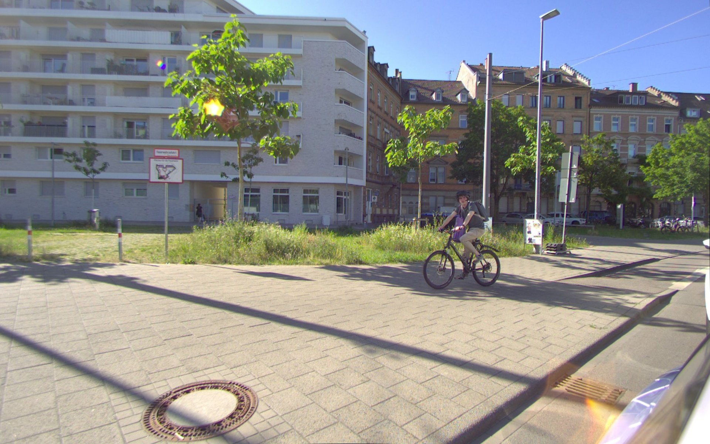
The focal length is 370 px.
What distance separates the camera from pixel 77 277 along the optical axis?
6.52m

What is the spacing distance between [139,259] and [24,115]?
36263mm

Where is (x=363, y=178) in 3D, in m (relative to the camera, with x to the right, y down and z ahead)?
(1.33, -3.84, 36.94)

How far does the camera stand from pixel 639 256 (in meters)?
13.3

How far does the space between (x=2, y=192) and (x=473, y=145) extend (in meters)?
43.3

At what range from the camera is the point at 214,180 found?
3497 cm

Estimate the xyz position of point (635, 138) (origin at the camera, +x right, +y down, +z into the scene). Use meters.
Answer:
(39.59, -10.65, 51.04)

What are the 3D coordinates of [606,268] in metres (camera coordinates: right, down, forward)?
(7.36, 1.41, 10.53)

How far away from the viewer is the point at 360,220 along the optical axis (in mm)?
37500

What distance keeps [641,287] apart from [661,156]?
1580 inches

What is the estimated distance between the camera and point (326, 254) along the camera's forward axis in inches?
388

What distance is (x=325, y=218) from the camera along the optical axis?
33.7 metres

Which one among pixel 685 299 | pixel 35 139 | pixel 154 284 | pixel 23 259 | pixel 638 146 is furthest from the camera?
pixel 638 146

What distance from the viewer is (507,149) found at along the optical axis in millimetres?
31034

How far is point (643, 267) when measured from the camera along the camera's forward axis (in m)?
11.2

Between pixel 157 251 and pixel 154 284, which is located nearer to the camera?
pixel 154 284

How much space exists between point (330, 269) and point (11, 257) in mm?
7492

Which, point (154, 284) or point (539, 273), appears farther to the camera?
point (539, 273)

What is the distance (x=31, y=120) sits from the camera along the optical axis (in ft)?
110

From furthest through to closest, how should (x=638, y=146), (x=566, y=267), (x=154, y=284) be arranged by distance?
(x=638, y=146)
(x=566, y=267)
(x=154, y=284)

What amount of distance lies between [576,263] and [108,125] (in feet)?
123

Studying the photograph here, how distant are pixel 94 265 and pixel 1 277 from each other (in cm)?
152

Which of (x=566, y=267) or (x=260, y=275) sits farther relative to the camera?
(x=566, y=267)
